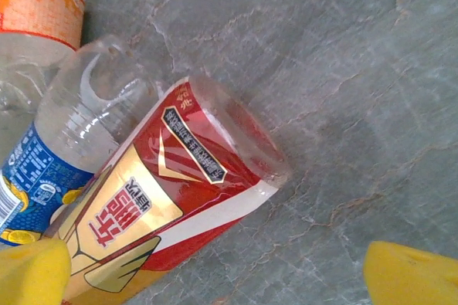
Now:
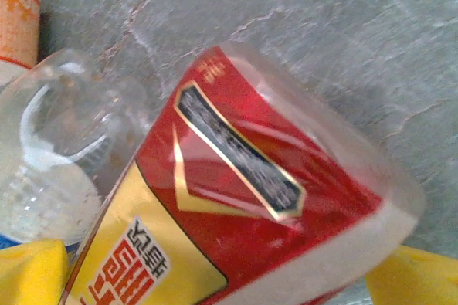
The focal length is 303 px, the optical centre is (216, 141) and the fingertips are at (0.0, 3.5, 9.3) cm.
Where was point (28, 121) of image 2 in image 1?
[86, 74]
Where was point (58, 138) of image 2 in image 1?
[104, 88]
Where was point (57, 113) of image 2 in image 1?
[105, 72]
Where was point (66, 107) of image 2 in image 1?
[110, 69]
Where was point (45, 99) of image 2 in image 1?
[98, 61]
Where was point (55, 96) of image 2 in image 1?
[105, 62]
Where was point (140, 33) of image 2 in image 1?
[159, 25]
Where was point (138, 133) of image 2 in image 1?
[156, 90]
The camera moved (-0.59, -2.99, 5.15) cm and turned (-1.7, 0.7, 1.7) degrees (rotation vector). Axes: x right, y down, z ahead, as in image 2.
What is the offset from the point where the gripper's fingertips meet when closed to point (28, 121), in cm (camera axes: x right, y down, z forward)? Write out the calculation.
In image 1: (86, 74)
Lens distortion: small
With the camera's turn undone = (86, 74) rotated by (1.7, -0.7, -1.7) degrees = (79, 68)
Disparity in y = 68 - 121 = -53 px
Pixels from centre = 68 - 141 = -73 px
Depth = (focal length * move down - pixels from centre * move ahead) / disparity = (303 * (-2.99) - (-73) * 5.15) / (-53) = (-905.97 - (-375.95)) / (-53) = -530.02 / (-53) = 10.0 cm
Right of the camera = (x - centre x) * depth / focal length = (28 - 216) * 10.0 / 303 = -6.2 cm
Down from the camera = (y - centre y) * depth / focal length = (121 - 141) * 10.0 / 303 = -0.7 cm
From the fingertips = (right, down, depth) - fingertips = (-6.2, -0.7, 10.0) - (0.0, 3.5, 9.3) = (-6.2, -4.2, 0.7) cm
Between the fingers? no
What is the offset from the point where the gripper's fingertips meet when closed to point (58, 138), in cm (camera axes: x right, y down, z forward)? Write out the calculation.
In image 1: (104, 88)
Lens distortion: small
With the camera's turn undone = (104, 88) rotated by (1.7, -0.7, -1.7) degrees = (97, 82)
Disparity in y = 82 - 138 = -56 px
Pixels from centre = 82 - 141 = -59 px
Depth = (focal length * move down - pixels from centre * move ahead) / disparity = (303 * (-2.99) - (-59) * 5.15) / (-56) = (-905.97 - (-303.85)) / (-56) = -602.12 / (-56) = 10.8 cm
Right of the camera = (x - centre x) * depth / focal length = (58 - 216) * 10.8 / 303 = -5.6 cm
Down from the camera = (y - centre y) * depth / focal length = (138 - 141) * 10.8 / 303 = -0.1 cm
From the fingertips = (right, down, depth) - fingertips = (-5.6, -0.1, 10.8) - (0.0, 3.5, 9.3) = (-5.6, -3.6, 1.5) cm
Between the fingers? no
